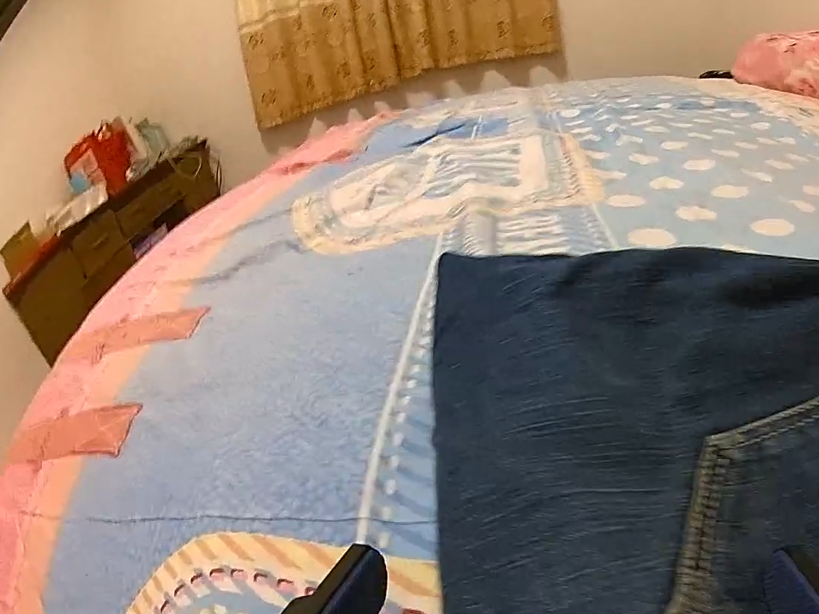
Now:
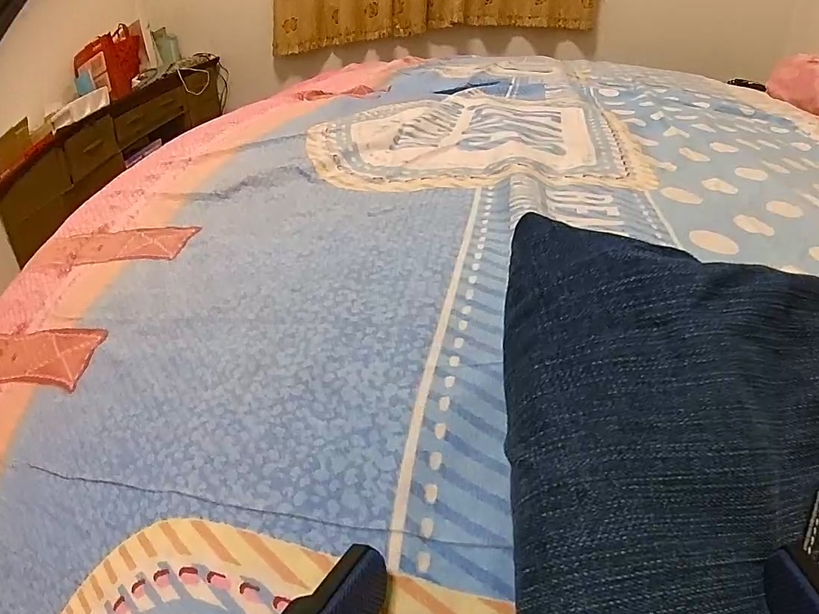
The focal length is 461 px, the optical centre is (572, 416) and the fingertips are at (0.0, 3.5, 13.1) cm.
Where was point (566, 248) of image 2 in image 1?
[470, 273]
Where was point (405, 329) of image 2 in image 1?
[375, 365]
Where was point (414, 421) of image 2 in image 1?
[379, 434]
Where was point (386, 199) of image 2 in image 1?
[362, 257]
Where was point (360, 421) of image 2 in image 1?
[340, 440]
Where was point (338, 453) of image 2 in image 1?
[323, 466]
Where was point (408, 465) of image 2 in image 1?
[373, 468]
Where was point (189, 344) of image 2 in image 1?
[208, 403]
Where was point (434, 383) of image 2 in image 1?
[395, 403]
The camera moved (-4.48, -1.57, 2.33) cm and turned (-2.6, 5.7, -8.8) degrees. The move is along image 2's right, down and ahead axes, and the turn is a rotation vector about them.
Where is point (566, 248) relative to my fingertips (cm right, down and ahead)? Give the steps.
In image 1: (470, 273)
Lens distortion: small
Corrected for the turn = (470, 273) rotated by (2.6, -5.7, 8.8) degrees = (445, 228)
Shift in x = 445 - 566 = -121 px
Pixels from centre = 445 - 572 = -127 px
Depth = (focal length * move right - pixels from centre * move ahead) / shift = (461 * (-4.48) - (-127) * 2.33) / (-121) = (-2065.28 - (-295.91)) / (-121) = -1769.37 / (-121) = 14.6 cm
Right of the camera ≈ -0.2 cm
Down from the camera ≈ -5.6 cm
Offset = (right, down, depth) - fingertips = (-0.2, -5.6, 14.6) - (0.0, 3.5, 13.1) = (-0.2, -9.1, 1.5) cm
Would closing now pinch that exact spot? no
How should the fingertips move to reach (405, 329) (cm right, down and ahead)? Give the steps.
In image 1: (375, 365)
Lens distortion: too large to triangulate
Depth ≈ 17.9 cm
Right of the camera ≈ -6.9 cm
Down from the camera ≈ -3.6 cm
Offset = (right, down, depth) - fingertips = (-6.9, -3.6, 17.9) - (0.0, 3.5, 13.1) = (-6.9, -7.1, 4.8) cm
Would closing now pinch that exact spot? no
